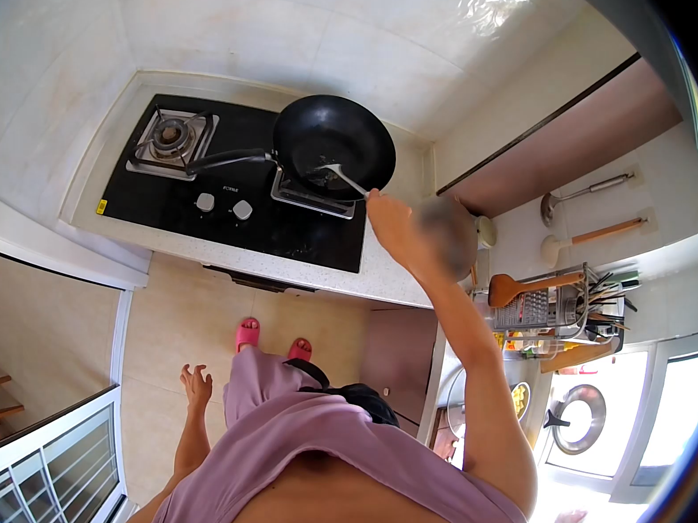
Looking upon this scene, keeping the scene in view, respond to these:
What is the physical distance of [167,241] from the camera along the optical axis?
1.832ft

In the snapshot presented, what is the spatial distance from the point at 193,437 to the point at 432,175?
0.969m

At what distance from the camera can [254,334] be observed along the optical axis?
1.298m

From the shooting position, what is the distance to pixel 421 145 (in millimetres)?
872

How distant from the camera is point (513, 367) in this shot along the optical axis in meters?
0.904

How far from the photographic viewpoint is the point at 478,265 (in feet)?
3.001

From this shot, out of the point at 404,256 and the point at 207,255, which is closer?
the point at 404,256

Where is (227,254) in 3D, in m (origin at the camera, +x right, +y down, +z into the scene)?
(-0.290, -0.017, 0.610)

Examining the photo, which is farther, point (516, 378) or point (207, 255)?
point (516, 378)

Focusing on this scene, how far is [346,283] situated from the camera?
71.9 centimetres

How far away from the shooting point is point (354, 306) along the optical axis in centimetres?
146.3

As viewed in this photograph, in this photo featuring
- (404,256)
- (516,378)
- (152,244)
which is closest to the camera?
(404,256)

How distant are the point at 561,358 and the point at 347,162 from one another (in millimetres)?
1015

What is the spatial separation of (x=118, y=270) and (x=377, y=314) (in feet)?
4.634

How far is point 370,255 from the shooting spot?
2.468 feet

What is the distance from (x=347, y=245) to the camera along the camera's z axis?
0.730 m

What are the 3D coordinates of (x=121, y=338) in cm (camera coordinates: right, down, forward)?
(-120.7, 43.8, 104.6)

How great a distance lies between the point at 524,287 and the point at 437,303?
1.384 ft

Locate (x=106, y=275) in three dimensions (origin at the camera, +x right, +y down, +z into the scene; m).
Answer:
(-1.270, 0.089, 1.013)

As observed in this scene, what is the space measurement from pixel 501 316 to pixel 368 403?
449 mm

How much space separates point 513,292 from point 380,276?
390 millimetres

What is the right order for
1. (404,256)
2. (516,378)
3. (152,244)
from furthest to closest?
(516,378)
(152,244)
(404,256)
